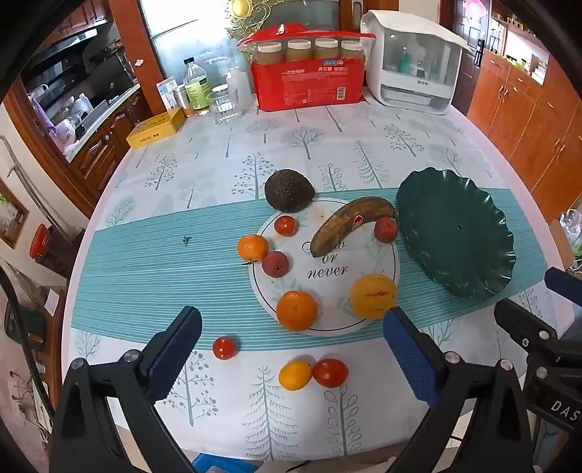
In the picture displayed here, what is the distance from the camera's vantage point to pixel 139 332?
257 mm

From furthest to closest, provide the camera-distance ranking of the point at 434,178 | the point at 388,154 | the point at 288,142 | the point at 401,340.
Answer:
the point at 288,142
the point at 388,154
the point at 434,178
the point at 401,340

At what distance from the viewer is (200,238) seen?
0.327 meters

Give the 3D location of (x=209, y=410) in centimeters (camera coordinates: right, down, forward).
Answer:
(-9.7, 19.7, 20.4)

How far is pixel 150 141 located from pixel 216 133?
24.4 cm

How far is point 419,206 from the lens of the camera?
30.7cm

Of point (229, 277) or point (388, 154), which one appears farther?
point (388, 154)

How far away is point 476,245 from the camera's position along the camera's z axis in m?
0.264

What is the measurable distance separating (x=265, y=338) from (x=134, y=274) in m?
0.246

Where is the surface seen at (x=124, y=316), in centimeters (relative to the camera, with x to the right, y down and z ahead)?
(-26.1, 11.0, 27.0)

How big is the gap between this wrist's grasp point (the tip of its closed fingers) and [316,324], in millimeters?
136

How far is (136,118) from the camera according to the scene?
134.8cm

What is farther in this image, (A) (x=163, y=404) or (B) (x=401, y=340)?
(A) (x=163, y=404)

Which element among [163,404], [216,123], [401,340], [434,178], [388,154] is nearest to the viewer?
[401,340]

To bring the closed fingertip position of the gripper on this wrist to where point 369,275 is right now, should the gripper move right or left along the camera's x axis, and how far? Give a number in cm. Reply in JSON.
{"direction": "right", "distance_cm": 8.5}

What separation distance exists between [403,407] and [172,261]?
1.233 ft

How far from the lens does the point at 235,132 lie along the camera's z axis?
18.68 inches

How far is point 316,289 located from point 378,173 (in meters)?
0.241

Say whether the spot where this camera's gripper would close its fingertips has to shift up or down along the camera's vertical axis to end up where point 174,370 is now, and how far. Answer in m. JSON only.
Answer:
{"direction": "down", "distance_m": 0.019}

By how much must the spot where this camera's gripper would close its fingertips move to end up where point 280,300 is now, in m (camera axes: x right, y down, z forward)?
(-0.009, 0.024, 0.109)

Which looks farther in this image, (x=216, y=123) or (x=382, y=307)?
(x=216, y=123)

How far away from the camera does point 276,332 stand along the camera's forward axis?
0.250 m

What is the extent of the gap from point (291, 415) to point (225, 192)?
0.351 meters

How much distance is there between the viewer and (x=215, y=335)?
0.828 ft

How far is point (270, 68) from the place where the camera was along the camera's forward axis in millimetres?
391

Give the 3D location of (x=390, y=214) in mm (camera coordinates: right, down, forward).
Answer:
(144, -47, 295)

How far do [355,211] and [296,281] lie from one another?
0.120 metres
